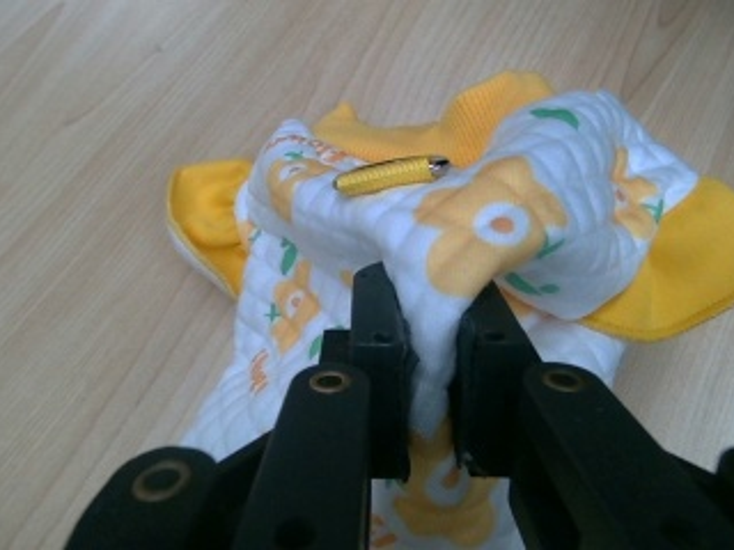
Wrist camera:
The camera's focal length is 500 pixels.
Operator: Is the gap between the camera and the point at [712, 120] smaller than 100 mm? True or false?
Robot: False.
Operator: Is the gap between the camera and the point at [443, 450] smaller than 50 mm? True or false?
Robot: False.
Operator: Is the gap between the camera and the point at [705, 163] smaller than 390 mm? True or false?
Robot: True.
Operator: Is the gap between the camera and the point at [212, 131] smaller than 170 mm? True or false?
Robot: False.
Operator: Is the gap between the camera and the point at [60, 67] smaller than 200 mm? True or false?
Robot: False.
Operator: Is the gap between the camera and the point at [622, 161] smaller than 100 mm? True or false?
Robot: False.
